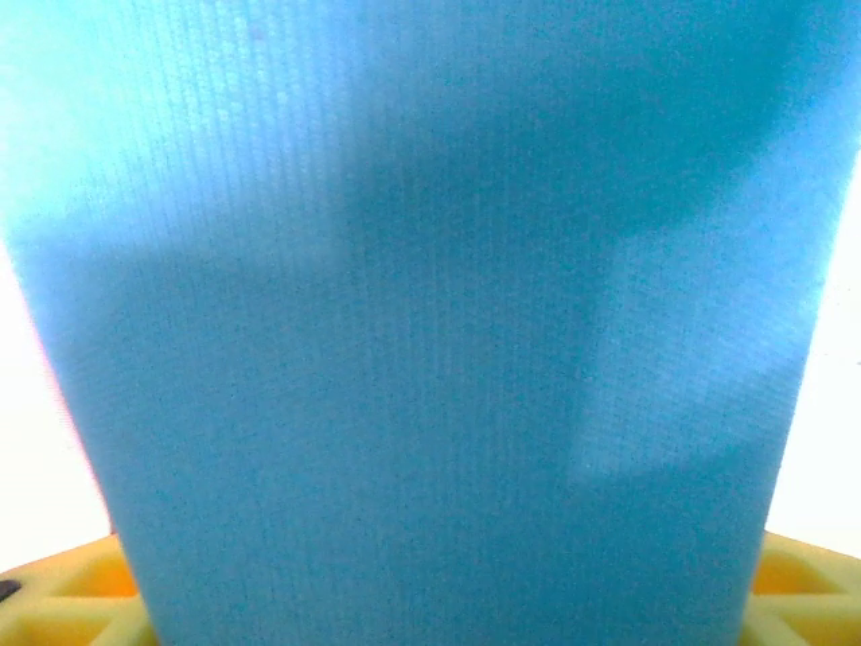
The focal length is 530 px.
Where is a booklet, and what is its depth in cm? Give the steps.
Position in the image: (431, 335)
Edge pixels: (35, 323), (814, 323)
Size in the image = 814 − 35 = 779 px
Actual size ≈ 7.6 cm
Depth = focal length × actual size / size in the image = 530 × 7.6 / 779 = 5.2 cm
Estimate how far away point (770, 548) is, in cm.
7.0
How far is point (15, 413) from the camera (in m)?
0.184
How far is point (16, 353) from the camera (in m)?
0.179
